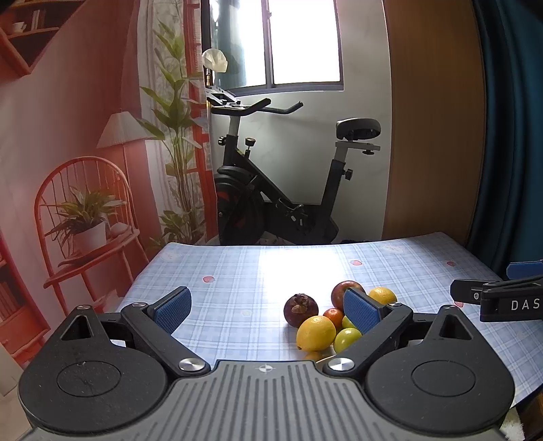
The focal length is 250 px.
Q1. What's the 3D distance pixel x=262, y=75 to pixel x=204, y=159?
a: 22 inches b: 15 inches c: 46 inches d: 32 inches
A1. d

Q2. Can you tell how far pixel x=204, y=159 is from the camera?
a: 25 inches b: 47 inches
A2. b

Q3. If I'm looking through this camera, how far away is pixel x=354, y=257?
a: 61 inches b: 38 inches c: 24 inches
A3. c

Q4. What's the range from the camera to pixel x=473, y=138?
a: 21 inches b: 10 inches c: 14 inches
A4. a

